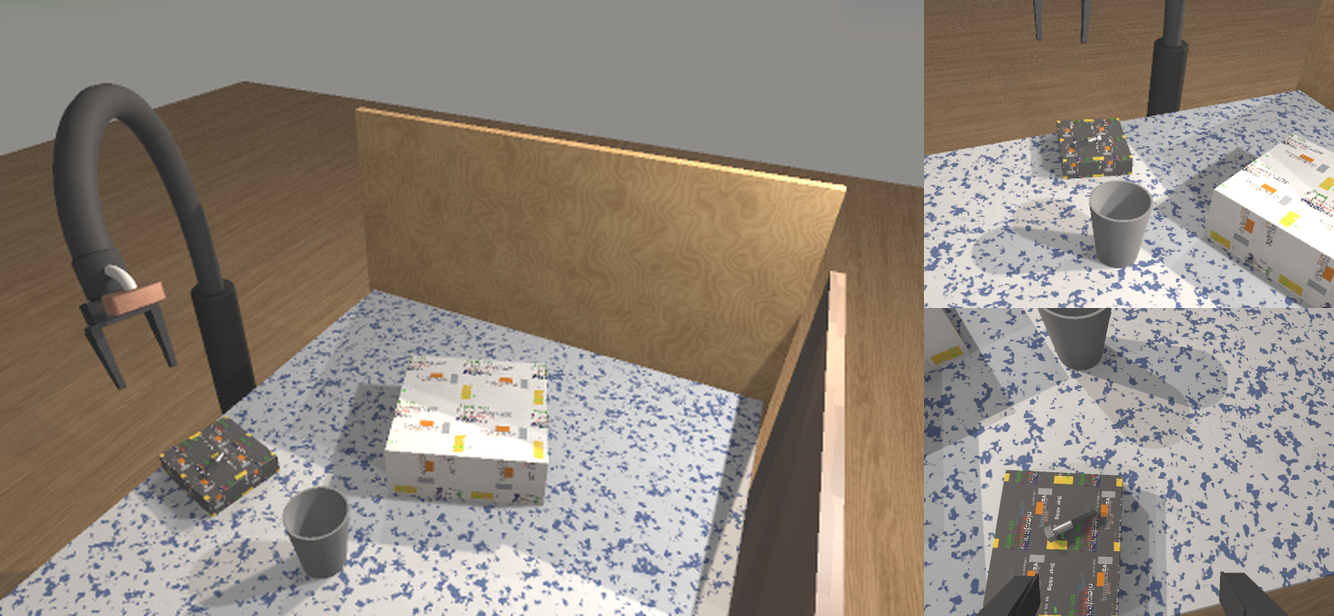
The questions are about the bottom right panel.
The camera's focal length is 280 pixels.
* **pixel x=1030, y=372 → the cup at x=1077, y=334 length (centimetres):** 9
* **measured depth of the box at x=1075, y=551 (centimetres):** 26
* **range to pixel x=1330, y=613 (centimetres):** 112
